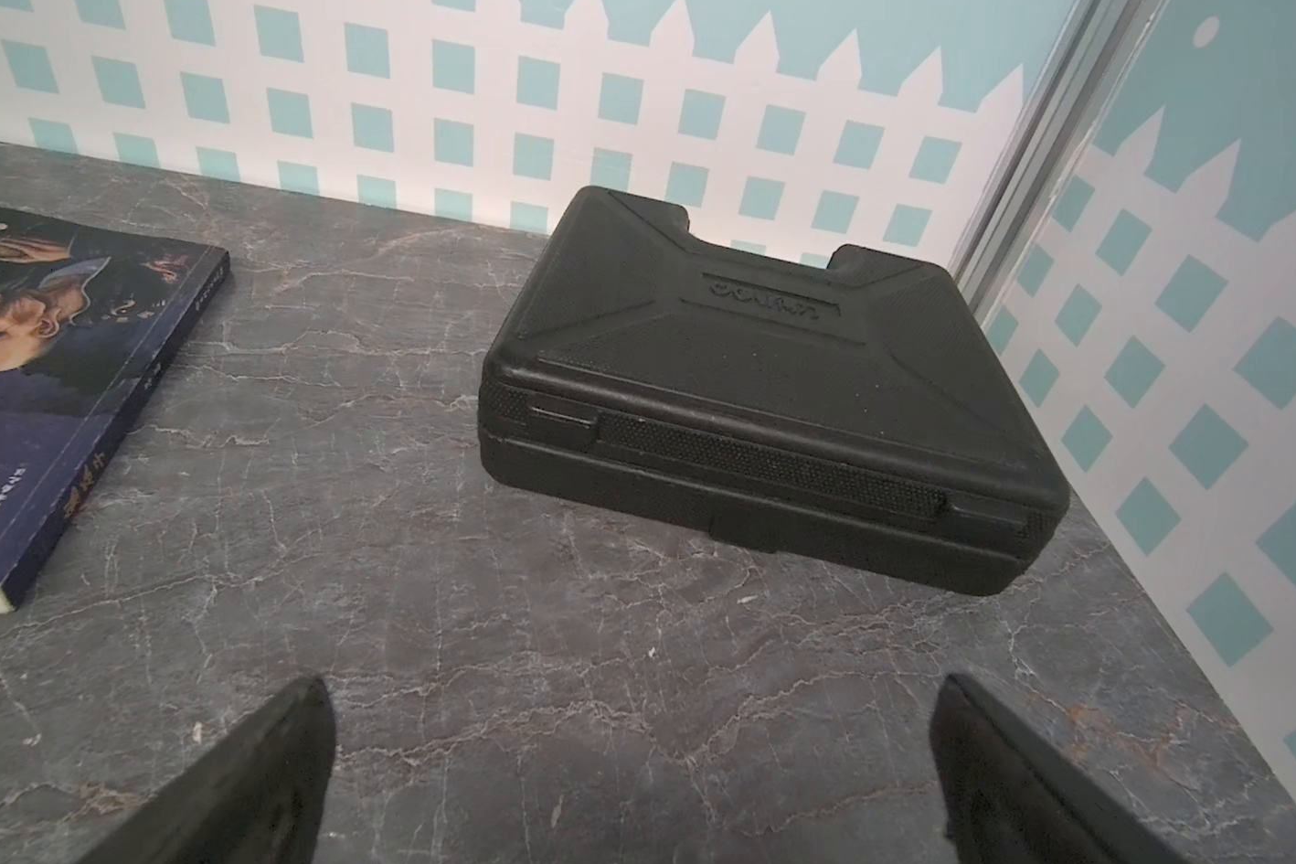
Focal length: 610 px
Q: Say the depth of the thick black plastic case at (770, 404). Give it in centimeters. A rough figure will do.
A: Roughly 24cm.
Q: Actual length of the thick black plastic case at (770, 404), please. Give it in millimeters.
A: Roughly 225mm.
